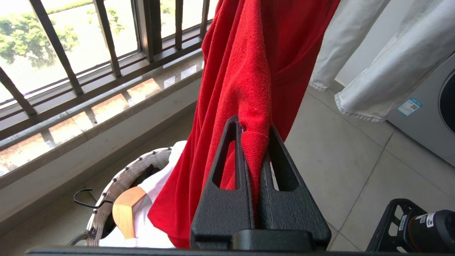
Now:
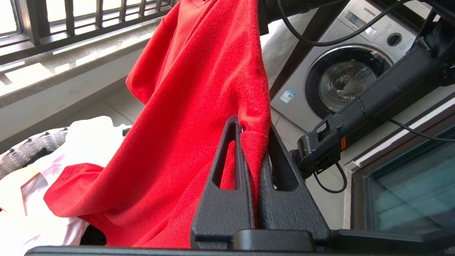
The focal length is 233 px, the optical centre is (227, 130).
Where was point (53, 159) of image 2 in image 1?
[157, 181]
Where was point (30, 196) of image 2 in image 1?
[138, 215]
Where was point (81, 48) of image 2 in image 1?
[186, 60]
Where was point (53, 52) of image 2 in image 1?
[163, 66]
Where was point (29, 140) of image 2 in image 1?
[140, 159]
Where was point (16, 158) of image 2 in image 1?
[130, 174]
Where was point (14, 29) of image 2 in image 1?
[135, 48]
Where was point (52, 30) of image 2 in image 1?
[163, 46]
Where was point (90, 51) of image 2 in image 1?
[193, 63]
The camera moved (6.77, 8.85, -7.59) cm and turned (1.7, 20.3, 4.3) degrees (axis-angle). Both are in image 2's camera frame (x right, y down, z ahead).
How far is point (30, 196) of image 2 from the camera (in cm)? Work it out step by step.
Same point in image 1: (138, 215)
Lens distortion: small
Corrected for the turn = (138, 215) rotated by (-1.7, -20.3, -4.3) degrees = (30, 256)
Shift in y = 256 - 196 = 60 px
Pixels from centre = 256 - 130 = 126 px
Depth = (focal length · move down - pixels from centre · move ahead) / shift = (233 · 8.85 - 126 · (-7.59)) / 60 = (2062.05 - (-956.34)) / 60 = 3018.39 / 60 = 50.3 cm
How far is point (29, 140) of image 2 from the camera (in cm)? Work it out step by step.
Same point in image 1: (140, 159)
Lens distortion: small
Corrected for the turn = (140, 159) rotated by (-1.7, -20.3, -4.3) degrees = (29, 185)
Shift in y = 185 - 140 = 45 px
Pixels from centre = 185 - 130 = 55 px
Depth = (focal length · move down - pixels from centre · move ahead) / shift = (233 · 8.85 - 55 · (-7.59)) / 45 = (2062.05 - (-417.45)) / 45 = 2479.5 / 45 = 55.1 cm
